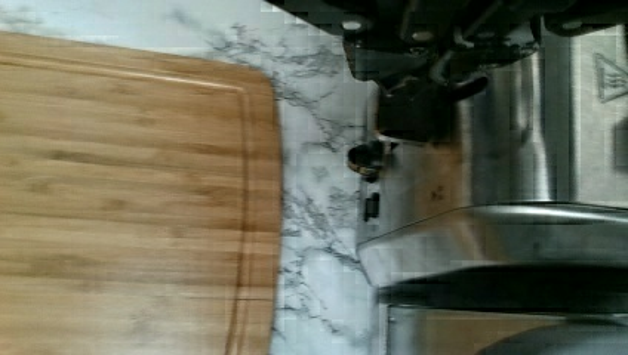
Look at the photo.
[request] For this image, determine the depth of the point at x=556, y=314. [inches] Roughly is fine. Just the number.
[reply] 7
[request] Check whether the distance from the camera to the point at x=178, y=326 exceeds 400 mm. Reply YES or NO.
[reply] NO
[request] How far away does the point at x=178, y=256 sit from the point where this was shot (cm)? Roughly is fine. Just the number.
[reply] 30
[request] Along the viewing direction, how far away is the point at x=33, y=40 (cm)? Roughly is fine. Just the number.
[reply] 31
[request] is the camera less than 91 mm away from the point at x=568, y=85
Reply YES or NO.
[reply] NO
